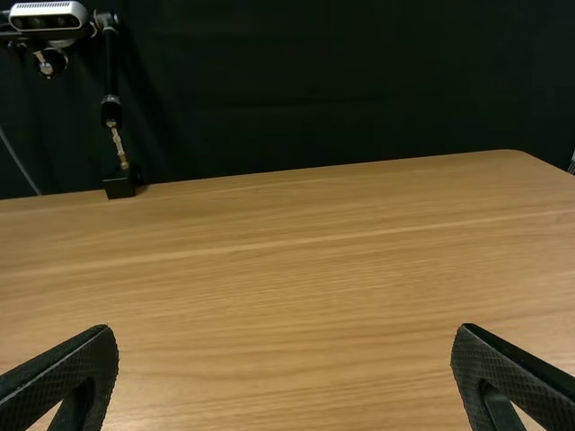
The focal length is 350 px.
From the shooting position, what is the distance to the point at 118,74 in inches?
24.97

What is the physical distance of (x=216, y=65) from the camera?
634 mm

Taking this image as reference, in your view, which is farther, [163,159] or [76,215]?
[163,159]

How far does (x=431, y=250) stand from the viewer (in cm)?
38.5

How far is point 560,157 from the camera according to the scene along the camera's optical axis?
0.737 meters

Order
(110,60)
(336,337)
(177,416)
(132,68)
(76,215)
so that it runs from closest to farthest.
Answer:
(177,416), (336,337), (76,215), (110,60), (132,68)

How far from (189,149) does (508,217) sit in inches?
22.06

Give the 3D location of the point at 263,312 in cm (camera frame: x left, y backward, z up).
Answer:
(1.7, -32.5, -8.9)

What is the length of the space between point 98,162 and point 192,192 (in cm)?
25.0

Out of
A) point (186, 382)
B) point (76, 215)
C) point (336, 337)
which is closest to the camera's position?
point (186, 382)

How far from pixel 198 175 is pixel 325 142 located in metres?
0.273

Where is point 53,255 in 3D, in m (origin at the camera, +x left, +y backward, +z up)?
(0.290, -0.440, -0.049)

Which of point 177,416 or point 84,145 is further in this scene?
point 84,145

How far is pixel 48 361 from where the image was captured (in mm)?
71

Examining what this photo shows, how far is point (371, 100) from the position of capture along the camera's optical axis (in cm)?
67.0

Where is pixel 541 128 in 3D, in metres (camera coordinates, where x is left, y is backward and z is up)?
(-0.533, -0.707, 0.182)

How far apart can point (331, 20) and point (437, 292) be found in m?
0.502

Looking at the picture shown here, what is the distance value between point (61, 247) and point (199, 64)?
1.278ft

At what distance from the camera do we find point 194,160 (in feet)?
2.349

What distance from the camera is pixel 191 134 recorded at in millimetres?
691

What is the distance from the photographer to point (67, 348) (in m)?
0.077

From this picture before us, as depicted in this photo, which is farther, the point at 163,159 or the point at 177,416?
the point at 163,159

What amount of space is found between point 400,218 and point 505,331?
0.636 feet
